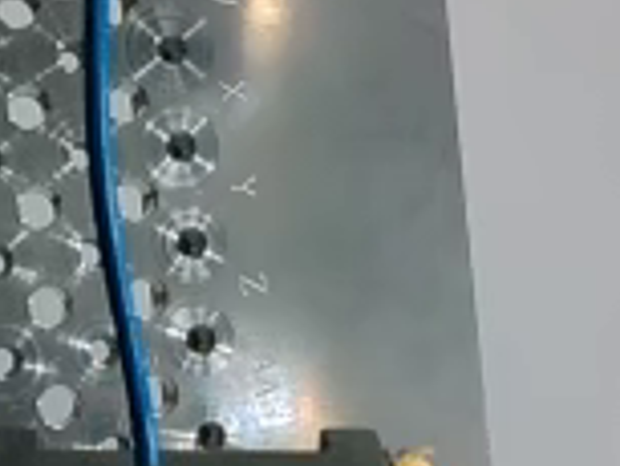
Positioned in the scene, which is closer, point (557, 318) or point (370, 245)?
point (370, 245)

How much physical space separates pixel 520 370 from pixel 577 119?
0.06 metres

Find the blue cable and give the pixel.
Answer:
(111, 180)

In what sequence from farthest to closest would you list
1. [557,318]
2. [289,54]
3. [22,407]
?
[557,318] → [289,54] → [22,407]

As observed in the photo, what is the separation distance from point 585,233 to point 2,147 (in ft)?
0.45

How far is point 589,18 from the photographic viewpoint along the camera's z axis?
0.30 m

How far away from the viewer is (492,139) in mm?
285

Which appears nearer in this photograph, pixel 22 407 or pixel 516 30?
pixel 22 407

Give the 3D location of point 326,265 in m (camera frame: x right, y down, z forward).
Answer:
(0.003, 0.007, 0.258)

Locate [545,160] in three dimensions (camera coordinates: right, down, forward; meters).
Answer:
(0.053, -0.016, 0.289)

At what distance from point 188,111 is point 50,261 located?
42 millimetres

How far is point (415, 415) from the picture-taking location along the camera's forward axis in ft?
0.86

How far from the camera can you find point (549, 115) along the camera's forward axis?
11.44 inches

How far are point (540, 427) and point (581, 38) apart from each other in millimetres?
90

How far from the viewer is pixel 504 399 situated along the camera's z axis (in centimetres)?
28.2

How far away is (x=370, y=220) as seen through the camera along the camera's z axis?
0.861 ft

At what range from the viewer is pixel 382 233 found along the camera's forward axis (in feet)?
0.86

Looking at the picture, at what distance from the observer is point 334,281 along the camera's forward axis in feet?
0.85
